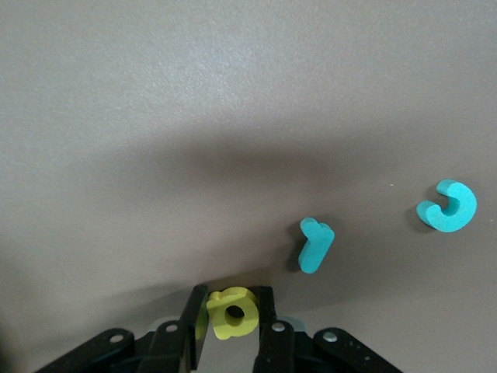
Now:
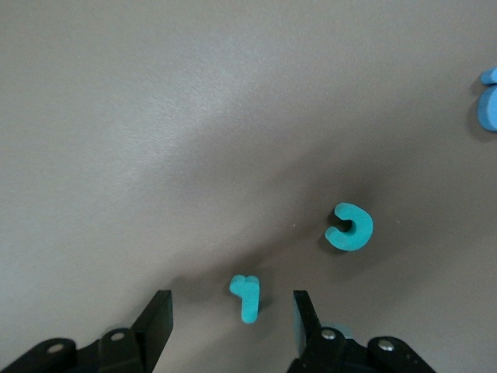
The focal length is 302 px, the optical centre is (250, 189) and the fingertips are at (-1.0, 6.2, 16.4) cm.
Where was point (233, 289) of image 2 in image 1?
[304, 227]
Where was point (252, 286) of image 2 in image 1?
[326, 232]
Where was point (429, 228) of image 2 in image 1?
out of view
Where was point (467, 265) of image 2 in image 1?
out of view
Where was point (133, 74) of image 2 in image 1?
out of view
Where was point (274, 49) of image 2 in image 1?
out of view
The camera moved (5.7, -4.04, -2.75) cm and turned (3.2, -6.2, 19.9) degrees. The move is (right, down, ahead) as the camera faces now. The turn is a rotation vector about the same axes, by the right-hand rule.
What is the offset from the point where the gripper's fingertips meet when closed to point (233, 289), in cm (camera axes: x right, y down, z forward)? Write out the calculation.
Match in image 1: (304, 227)
Lens distortion: small
With the camera's turn undone = (304, 227) rotated by (-3.2, 6.2, -19.9) degrees = (352, 218)
Shift in x = 352 - 233 = 119 px
Pixels from centre = 352 - 250 = 102 px
Depth = (focal length * move right - pixels from centre * move ahead) / shift = (302 * 5.7 - 102 * (-2.75)) / 119 = (1721.4 - (-280.5)) / 119 = 2001.9 / 119 = 16.8 cm
Right of the camera = (x - centre x) * depth / focal length = (233 - 250) * 16.8 / 302 = -0.9 cm
Down from the camera = (y - centre y) * depth / focal length = (289 - 189) * 16.8 / 302 = 5.6 cm
Offset = (right, down, depth) - fingertips = (-0.9, 5.6, 16.8) - (-1.0, 6.2, 16.4) = (0.1, -0.6, 0.4) cm
Between the fingers? yes
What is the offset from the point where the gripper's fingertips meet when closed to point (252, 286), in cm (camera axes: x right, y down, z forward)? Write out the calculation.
Match in image 1: (326, 232)
Lens distortion: small
With the camera's turn undone = (326, 232) rotated by (-3.2, 6.2, -19.9) degrees = (376, 215)
Shift in x = 376 - 252 = 124 px
Pixels from centre = 376 - 250 = 126 px
Depth = (focal length * move right - pixels from centre * move ahead) / shift = (302 * 5.7 - 126 * (-2.75)) / 124 = (1721.4 - (-346.5)) / 124 = 2067.9 / 124 = 16.7 cm
Right of the camera = (x - centre x) * depth / focal length = (252 - 250) * 16.7 / 302 = 0.1 cm
Down from the camera = (y - centre y) * depth / focal length = (286 - 189) * 16.7 / 302 = 5.4 cm
Offset = (right, down, depth) - fingertips = (0.1, 5.4, 16.7) - (-1.0, 6.2, 16.4) = (1.1, -0.8, 0.3) cm
Between the fingers? yes
